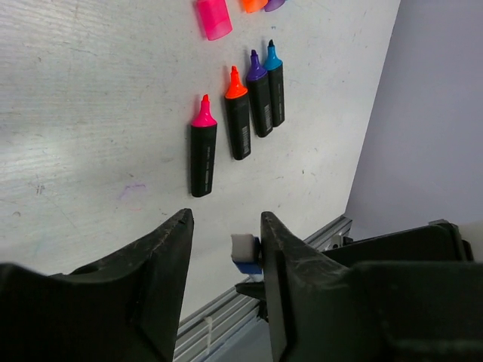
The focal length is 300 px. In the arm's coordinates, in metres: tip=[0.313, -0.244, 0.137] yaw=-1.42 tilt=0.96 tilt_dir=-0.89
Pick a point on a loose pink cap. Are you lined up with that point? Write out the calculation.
Loose pink cap: at (213, 16)
Going straight down, the gripper lands at: (102, 160)
Gap right in the image: about 0.106 m
Gap up in the image: about 0.097 m
Image right, in the arm's axes = (cos(yaw), sin(yaw)) = (cos(-1.42), sin(-1.42)) = (0.150, -0.989)
Image up, in the arm's axes = (-sin(yaw), cos(yaw)) = (0.989, 0.150)
Move = gap right * image right + gap up * image up = 0.106 * (0.150, -0.989) + 0.097 * (0.989, 0.150) = (0.112, -0.090) m
New position = tip + move = (0.313, -0.244) + (0.112, -0.090) = (0.425, -0.334) m
Length of the move = sqrt(0.112^2 + (-0.090)^2) = 0.144 m
Lined up (within 0.02 m)? 0.144 >= 0.02, so no
